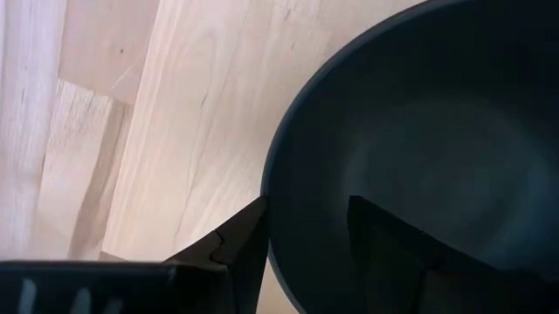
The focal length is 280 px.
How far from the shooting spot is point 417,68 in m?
0.116

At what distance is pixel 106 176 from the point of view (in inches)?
7.05

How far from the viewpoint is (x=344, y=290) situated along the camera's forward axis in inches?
5.04

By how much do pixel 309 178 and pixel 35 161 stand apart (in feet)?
0.575

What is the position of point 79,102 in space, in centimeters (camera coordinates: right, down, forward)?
(-12.1, -3.4, 16.7)

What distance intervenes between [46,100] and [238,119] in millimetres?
116

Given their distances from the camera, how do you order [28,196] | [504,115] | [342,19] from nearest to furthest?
[504,115] → [342,19] → [28,196]

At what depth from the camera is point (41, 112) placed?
16.9cm

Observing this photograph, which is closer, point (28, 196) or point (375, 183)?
point (375, 183)

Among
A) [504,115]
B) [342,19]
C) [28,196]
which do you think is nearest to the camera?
[504,115]

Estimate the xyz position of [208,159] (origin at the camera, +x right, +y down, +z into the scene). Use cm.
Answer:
(-4.6, 0.0, 17.5)

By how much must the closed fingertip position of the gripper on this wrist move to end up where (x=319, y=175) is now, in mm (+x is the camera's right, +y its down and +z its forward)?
(8, -11, 25)

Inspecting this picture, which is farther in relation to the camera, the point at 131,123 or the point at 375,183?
the point at 131,123

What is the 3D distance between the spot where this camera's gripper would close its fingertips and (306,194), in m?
0.022

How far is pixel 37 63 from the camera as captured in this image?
0.529 feet

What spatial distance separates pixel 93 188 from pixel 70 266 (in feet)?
0.575

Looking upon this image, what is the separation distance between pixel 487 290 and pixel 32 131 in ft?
0.749

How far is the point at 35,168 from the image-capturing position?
0.178 meters

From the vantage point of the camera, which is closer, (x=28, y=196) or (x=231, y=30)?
(x=231, y=30)

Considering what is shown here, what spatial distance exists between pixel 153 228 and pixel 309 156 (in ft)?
0.409

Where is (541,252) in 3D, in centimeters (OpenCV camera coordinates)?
(12.6, 4.5, 13.6)

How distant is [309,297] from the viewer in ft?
0.395

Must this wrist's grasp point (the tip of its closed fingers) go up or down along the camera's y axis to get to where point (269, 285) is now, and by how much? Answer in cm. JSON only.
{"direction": "down", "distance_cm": 6.9}

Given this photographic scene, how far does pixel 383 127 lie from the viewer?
13.8cm

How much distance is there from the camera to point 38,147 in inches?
6.88

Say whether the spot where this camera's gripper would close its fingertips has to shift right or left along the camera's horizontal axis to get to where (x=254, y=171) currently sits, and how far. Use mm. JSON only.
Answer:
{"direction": "left", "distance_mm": 27}

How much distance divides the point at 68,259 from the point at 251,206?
181mm
